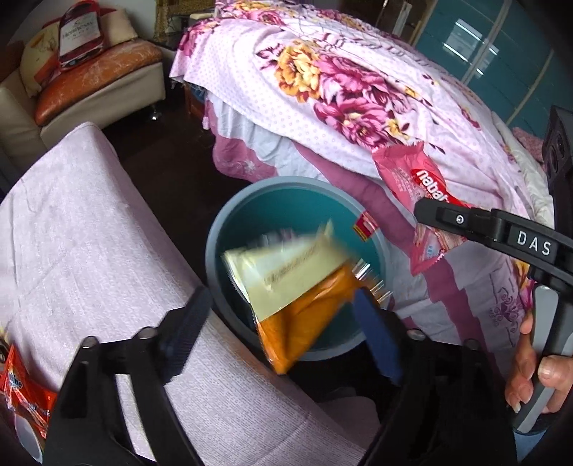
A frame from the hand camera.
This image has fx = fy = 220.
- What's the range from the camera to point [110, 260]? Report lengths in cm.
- Roughly 15 centimetres.
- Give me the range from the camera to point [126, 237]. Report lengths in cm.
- Approximately 16 centimetres.
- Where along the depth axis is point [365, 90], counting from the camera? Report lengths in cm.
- Somewhere near 25 centimetres.
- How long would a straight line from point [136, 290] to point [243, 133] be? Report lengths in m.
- Looks like 0.45 metres.
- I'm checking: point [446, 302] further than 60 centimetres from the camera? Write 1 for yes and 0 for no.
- 0
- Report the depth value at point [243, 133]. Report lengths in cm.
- Close to 49 centimetres.
